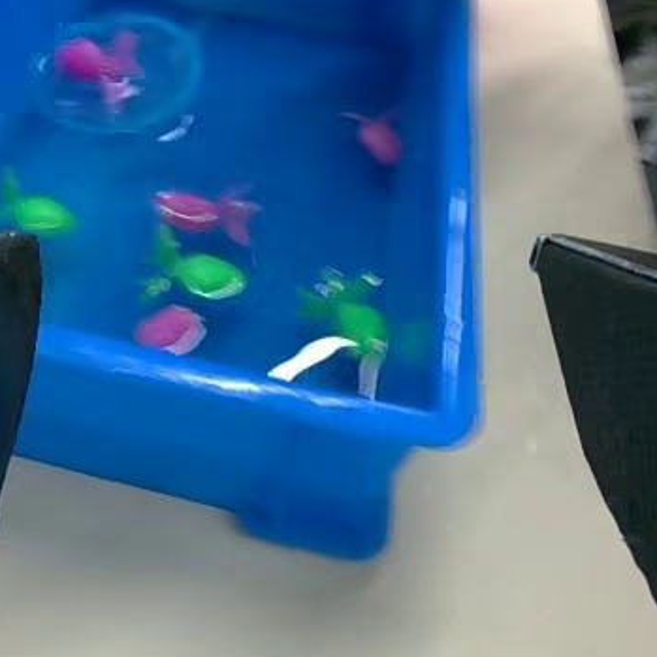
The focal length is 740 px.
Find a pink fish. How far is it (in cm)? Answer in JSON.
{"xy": [191, 213], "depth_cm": 28.7}
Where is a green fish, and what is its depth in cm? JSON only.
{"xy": [208, 275], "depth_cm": 27.0}
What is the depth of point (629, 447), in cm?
7.8
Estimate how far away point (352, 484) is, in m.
0.208
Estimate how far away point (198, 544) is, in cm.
23.0
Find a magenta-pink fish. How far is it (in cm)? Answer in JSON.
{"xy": [379, 138], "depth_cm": 33.1}
